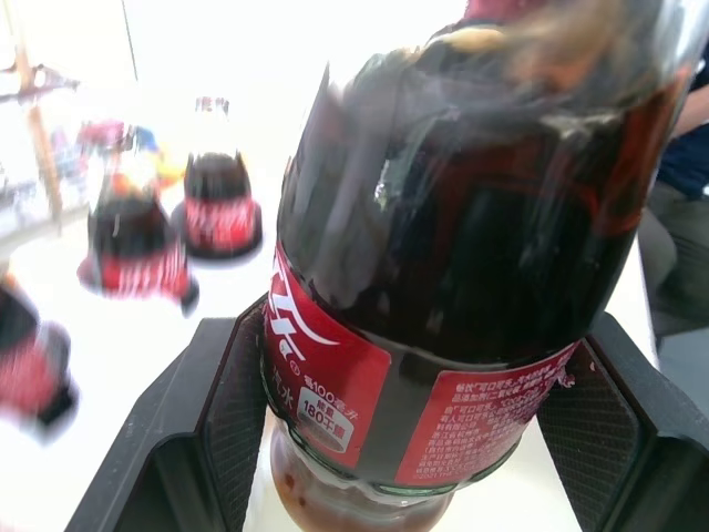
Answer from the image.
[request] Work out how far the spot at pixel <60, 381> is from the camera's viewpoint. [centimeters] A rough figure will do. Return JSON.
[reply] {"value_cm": 21}
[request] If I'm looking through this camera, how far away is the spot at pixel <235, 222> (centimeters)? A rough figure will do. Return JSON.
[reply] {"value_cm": 32}
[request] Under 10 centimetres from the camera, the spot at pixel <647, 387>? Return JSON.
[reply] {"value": true}
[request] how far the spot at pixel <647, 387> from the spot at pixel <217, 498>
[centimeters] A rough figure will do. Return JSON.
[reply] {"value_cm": 7}
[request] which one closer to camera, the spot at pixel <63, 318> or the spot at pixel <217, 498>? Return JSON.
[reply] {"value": "spot at pixel <217, 498>"}
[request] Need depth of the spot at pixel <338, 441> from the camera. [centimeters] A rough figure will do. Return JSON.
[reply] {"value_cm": 7}
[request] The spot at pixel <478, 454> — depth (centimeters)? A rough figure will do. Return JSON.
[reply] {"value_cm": 7}
